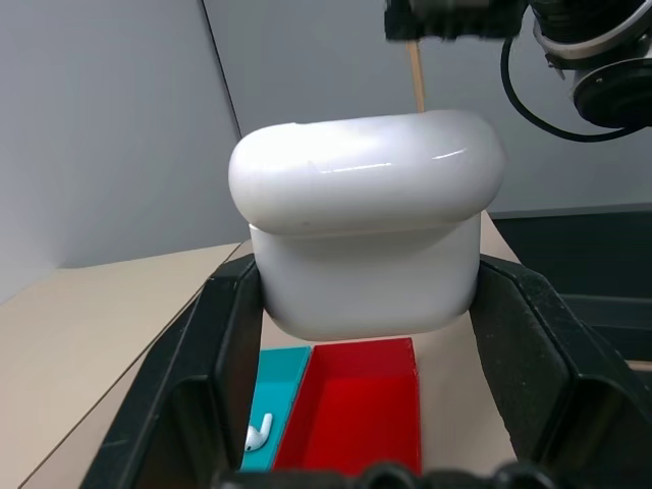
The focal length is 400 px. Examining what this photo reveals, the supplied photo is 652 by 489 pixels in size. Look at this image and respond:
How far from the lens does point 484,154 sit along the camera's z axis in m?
0.070

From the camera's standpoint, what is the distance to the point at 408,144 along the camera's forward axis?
0.070m

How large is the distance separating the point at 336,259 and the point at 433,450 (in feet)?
0.701

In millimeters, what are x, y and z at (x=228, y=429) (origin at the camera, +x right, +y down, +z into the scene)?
(-16, 30, 65)

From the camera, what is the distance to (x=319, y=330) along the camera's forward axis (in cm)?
9.0

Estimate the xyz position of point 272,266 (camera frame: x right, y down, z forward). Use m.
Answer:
(-0.011, 0.004, 0.085)

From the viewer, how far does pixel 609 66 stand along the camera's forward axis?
0.254 m

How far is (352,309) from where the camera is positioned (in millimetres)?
89

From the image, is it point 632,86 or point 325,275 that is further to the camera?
point 632,86

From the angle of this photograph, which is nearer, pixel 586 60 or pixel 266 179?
pixel 266 179

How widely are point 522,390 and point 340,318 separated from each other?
38 millimetres

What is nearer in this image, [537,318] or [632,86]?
[537,318]

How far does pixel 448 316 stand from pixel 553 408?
0.101 feet

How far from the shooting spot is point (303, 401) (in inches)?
11.28

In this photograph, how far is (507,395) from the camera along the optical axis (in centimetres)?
7.3

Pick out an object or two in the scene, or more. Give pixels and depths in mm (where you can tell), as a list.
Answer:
- case (367, 219): 72 mm
- tray (358, 402)

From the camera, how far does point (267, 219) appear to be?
74mm

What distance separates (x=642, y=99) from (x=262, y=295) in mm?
296
